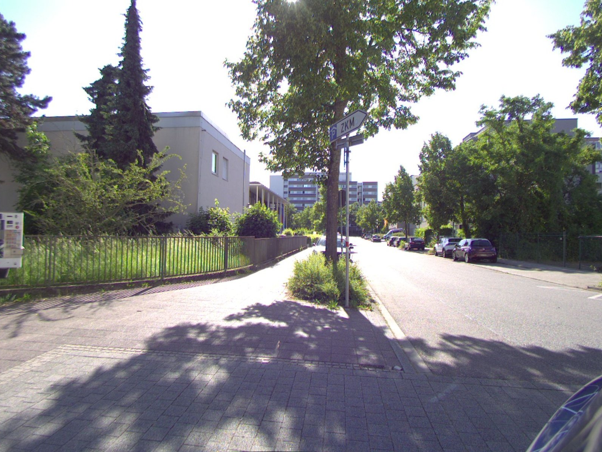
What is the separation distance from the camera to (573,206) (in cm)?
2922

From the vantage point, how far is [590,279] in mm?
14571

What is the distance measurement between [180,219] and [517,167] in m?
23.1

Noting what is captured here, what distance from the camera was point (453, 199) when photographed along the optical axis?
102ft

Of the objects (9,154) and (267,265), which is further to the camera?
(9,154)

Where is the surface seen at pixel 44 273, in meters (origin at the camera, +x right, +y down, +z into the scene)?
(-5.72, 1.02, 7.95)

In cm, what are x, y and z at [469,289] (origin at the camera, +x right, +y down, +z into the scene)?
(459, 167, 1063)

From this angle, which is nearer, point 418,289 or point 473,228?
point 418,289

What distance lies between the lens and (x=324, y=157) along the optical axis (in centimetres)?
1059

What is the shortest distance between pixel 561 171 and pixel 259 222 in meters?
20.7

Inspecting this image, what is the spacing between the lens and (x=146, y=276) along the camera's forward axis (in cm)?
903

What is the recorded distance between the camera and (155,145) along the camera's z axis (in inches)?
854

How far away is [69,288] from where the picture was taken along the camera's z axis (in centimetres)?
771

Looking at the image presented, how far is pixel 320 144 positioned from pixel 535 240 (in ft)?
77.0

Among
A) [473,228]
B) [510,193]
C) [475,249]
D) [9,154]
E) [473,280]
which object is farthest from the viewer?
[473,228]

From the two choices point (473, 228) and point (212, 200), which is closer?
point (212, 200)

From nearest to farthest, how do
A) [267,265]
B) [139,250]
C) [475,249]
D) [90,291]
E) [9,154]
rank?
1. [90,291]
2. [139,250]
3. [267,265]
4. [9,154]
5. [475,249]

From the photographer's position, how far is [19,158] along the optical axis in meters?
19.2

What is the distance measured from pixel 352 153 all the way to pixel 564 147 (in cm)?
2593

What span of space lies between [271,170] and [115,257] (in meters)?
5.44

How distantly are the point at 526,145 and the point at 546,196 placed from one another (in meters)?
3.98

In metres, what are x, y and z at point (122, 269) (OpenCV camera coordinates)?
(-4.48, 1.04, 9.04)

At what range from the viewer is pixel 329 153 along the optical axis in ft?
34.2
